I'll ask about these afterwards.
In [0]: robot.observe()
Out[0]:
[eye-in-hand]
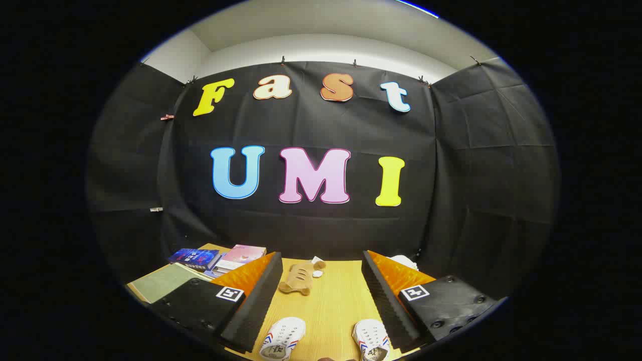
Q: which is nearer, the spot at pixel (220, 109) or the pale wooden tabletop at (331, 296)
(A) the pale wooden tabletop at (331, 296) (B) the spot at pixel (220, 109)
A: A
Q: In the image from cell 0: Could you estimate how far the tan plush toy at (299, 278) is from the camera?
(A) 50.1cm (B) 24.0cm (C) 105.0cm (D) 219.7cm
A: A
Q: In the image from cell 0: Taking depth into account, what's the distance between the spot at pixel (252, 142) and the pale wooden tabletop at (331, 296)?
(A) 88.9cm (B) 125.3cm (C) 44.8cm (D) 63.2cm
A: A
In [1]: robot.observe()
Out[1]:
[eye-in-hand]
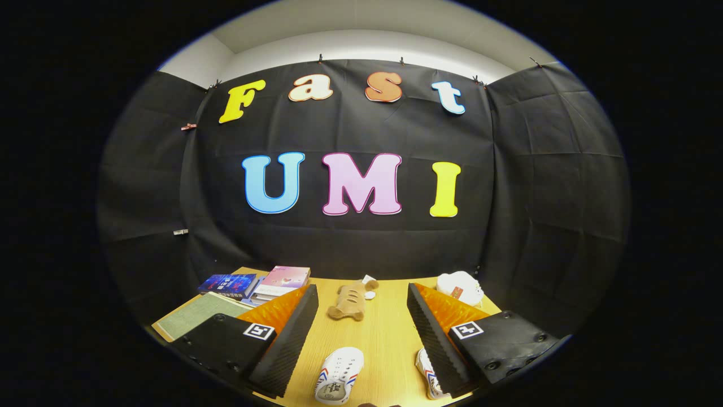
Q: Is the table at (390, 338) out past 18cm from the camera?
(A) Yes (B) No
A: A
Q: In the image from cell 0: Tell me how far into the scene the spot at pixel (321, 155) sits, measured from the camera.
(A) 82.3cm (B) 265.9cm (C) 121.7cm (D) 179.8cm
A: A
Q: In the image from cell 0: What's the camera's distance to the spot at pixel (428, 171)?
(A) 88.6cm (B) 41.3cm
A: A
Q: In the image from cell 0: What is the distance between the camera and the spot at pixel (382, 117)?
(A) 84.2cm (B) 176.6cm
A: A
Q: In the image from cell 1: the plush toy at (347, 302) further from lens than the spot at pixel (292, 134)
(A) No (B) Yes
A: A
